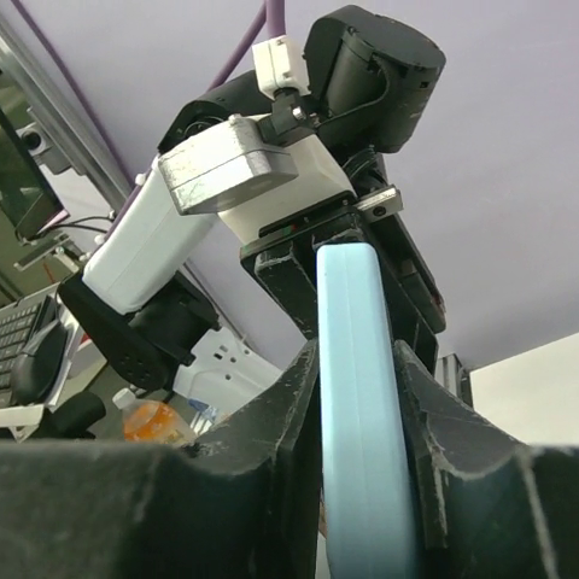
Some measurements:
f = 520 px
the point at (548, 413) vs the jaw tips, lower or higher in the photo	lower
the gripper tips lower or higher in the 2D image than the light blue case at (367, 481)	higher
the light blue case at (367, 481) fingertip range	69 millimeters
